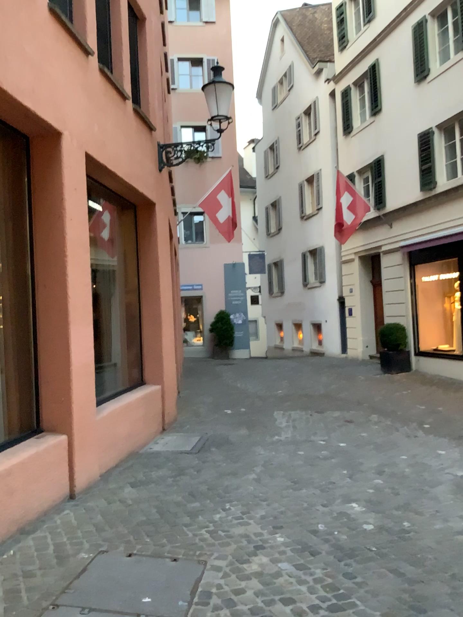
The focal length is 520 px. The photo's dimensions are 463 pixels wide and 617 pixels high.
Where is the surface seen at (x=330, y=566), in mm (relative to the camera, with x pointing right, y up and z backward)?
(619, -1640, -3205)

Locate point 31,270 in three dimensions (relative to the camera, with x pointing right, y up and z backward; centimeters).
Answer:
(-179, 29, -464)

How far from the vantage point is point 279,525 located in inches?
150

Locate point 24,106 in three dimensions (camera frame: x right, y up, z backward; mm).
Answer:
(-1543, 1464, -3869)

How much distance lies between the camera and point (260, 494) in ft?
14.6

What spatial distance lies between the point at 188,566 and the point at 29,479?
1.34m

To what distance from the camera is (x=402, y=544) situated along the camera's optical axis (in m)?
3.55

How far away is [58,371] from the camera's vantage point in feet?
14.7

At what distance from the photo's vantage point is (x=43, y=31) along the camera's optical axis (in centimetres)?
427

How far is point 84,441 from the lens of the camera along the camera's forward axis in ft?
15.2

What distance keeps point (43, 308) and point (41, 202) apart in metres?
0.93

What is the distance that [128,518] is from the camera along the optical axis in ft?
12.8

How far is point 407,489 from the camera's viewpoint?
15.3 ft

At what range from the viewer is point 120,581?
2.95 metres
